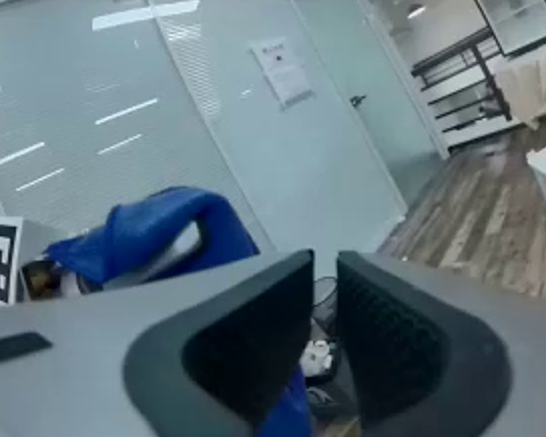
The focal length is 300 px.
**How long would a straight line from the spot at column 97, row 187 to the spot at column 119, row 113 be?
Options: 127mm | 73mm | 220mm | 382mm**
382mm

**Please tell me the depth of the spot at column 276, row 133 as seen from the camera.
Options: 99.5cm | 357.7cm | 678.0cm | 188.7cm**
188.7cm

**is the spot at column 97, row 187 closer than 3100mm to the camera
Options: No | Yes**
Yes

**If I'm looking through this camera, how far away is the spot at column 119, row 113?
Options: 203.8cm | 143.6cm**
143.6cm

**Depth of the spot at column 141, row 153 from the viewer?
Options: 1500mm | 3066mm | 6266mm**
1500mm

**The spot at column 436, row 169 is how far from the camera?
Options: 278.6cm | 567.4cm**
278.6cm

